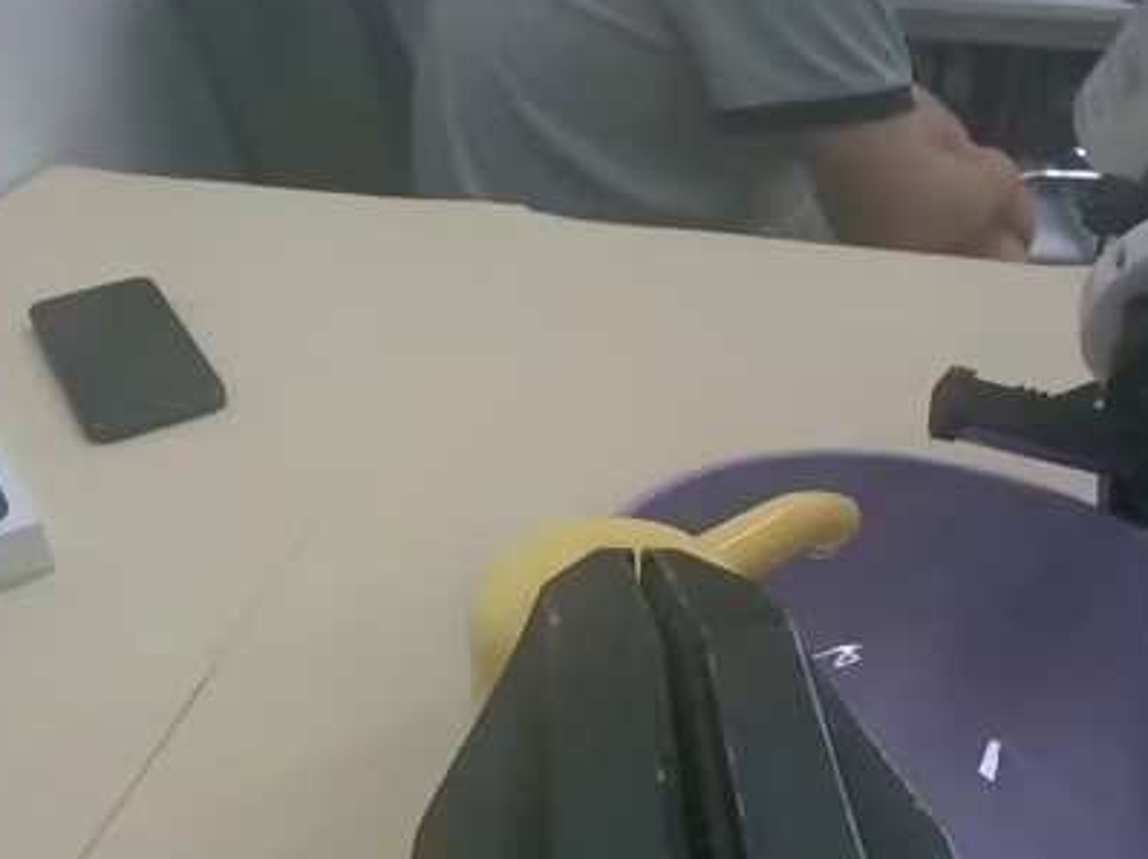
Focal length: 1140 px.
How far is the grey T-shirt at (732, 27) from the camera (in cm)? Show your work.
Physical size ≈ 36.5 cm
Edge pixels: (428, 27), (898, 27)
Apparent size = 898 − 428 = 470 px
Depth = focal length × physical size / apparent size = 1140 × 36.5 / 470 = 88.5 cm
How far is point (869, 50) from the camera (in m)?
0.821
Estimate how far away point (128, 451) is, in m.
0.509
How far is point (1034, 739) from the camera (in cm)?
24.8
